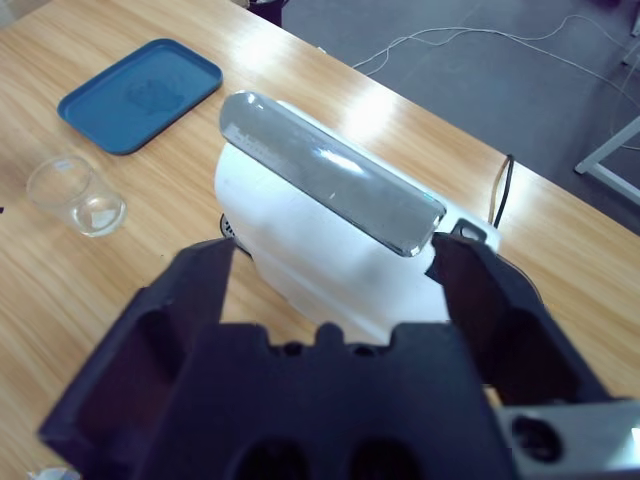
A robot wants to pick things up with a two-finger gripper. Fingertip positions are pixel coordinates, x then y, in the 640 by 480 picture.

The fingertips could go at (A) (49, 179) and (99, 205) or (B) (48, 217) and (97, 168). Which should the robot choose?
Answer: B

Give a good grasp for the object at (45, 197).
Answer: [[45, 215], [99, 170]]

